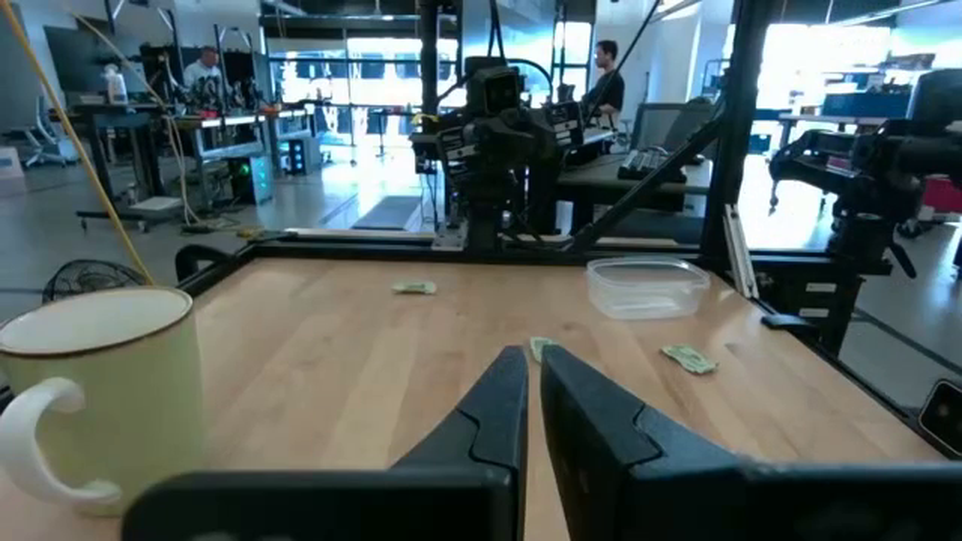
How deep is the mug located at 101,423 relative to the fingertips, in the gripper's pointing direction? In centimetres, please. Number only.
13.4

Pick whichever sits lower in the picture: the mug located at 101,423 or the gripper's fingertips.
the mug located at 101,423

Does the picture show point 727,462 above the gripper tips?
no

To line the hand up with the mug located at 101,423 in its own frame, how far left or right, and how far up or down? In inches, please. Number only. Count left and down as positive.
[9.1, 4.7]

